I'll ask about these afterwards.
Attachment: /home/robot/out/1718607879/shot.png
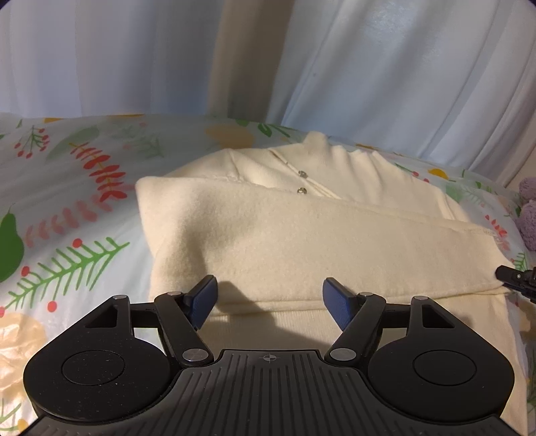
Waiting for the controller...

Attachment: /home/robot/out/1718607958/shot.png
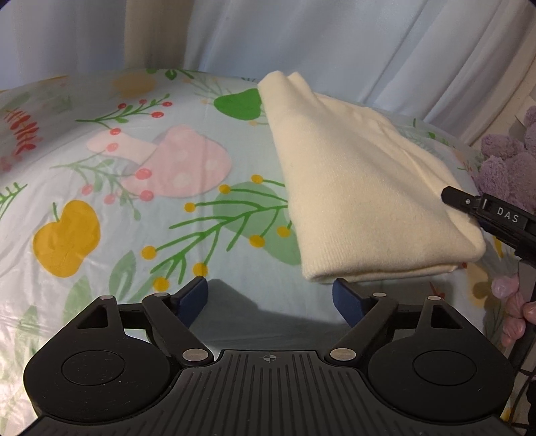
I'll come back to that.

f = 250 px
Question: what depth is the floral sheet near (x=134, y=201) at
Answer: 6.8 inches from the camera.

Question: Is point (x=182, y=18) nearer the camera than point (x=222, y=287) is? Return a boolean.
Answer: False

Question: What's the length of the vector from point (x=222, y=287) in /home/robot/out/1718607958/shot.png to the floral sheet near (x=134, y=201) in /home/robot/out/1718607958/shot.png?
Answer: Somewhere around 3.7 inches.

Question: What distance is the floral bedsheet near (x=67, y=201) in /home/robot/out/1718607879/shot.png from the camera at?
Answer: Roughly 7.5 inches.

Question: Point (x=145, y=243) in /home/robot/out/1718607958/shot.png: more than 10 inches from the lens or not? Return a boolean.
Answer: False

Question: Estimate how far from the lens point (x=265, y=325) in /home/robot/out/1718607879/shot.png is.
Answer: Maybe 6.3 inches.

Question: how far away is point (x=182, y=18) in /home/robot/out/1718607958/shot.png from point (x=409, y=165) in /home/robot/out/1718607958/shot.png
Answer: It's about 14.6 inches.

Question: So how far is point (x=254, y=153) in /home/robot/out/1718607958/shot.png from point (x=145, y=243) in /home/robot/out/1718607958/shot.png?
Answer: About 5.3 inches apart.

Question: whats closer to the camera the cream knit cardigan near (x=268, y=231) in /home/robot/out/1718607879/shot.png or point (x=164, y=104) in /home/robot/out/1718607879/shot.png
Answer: Should be the cream knit cardigan near (x=268, y=231) in /home/robot/out/1718607879/shot.png.

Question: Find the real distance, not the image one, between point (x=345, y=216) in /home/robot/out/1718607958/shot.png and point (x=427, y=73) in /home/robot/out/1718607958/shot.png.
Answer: Approximately 18.7 inches.

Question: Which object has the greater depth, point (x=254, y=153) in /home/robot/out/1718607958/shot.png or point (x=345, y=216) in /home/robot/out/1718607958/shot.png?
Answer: Point (x=254, y=153) in /home/robot/out/1718607958/shot.png is the farther one.

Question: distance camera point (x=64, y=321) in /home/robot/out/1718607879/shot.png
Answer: 4.9 inches, roughly.

